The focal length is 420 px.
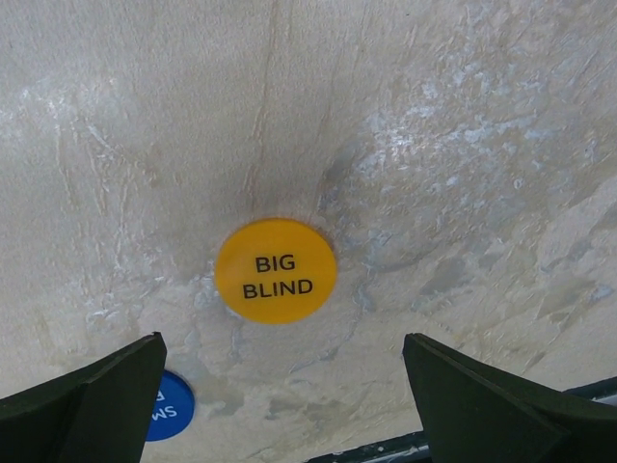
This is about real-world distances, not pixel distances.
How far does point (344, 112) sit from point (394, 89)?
1.8 cm

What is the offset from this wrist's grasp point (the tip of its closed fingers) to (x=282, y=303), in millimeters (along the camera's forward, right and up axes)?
(29, -2, 8)

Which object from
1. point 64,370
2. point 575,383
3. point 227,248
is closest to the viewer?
point 227,248

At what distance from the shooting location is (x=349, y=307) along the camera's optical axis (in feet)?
0.603

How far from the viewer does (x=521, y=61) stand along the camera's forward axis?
0.143m

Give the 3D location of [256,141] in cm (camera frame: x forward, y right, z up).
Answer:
(14.6, -1.8, 3.1)

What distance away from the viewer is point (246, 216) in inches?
6.26

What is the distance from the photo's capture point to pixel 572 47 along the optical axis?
5.63 inches

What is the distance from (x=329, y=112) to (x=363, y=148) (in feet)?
0.060

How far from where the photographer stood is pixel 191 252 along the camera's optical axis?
0.537 ft

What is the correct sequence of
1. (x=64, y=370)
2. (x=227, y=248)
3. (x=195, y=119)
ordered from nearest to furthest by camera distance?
(x=195, y=119) < (x=227, y=248) < (x=64, y=370)

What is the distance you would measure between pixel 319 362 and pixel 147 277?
0.088m

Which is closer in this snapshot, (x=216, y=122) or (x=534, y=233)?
(x=216, y=122)

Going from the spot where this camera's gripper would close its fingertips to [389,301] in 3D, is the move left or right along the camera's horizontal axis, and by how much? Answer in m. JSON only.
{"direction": "right", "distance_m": 0.044}

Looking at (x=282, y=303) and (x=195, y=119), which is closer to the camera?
(x=195, y=119)

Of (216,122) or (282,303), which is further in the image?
(282,303)

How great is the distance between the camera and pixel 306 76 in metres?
0.138

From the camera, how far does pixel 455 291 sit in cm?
18.6

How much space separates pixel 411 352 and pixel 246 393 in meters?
0.099

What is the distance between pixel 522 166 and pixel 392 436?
156 millimetres

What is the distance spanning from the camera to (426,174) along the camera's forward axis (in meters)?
0.159

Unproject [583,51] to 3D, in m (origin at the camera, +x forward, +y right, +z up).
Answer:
(0.144, 0.092, 0.060)

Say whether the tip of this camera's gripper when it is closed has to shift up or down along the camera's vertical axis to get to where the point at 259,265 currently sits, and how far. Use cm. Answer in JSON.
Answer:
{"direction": "up", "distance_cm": 2.4}

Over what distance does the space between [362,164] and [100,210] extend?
0.322ft

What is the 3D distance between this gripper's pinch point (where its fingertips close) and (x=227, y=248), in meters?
0.042

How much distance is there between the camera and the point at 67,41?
0.413 feet

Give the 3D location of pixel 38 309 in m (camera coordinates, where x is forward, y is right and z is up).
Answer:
(0.168, -0.113, -0.032)
